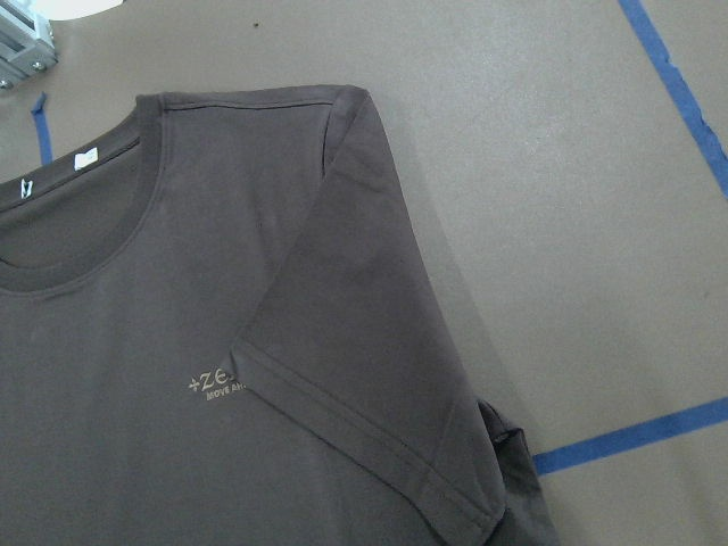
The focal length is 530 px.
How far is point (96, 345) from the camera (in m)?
0.346
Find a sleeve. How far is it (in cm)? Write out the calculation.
Position in the image: (345, 346)
Endpoints: (237, 377), (438, 307)
Span in pixels = √((438 - 237)² + (377 - 307)²) = 213 px
Actual span ≈ 12.6 cm
Depth = focal length × actual span / span in pixels = 530 × 12.6 / 213 = 31.4 cm
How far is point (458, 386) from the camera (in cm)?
27.4
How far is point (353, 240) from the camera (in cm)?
31.4
